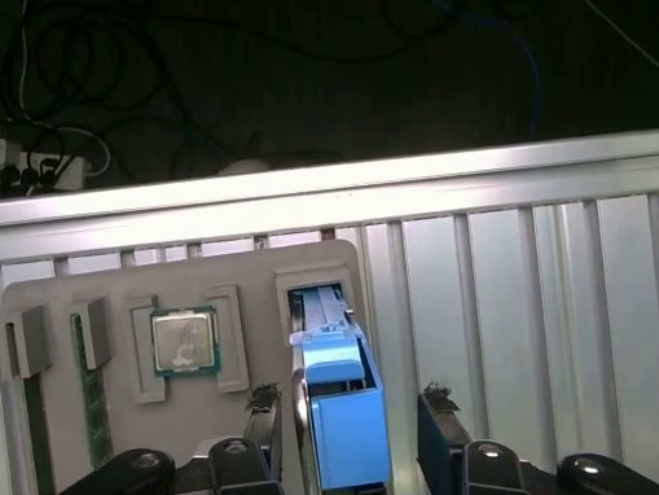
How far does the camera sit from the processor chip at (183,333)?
Approx. 0.281 metres.
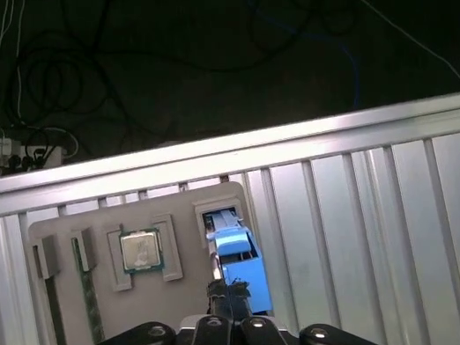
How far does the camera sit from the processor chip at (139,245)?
Approx. 0.311 metres.
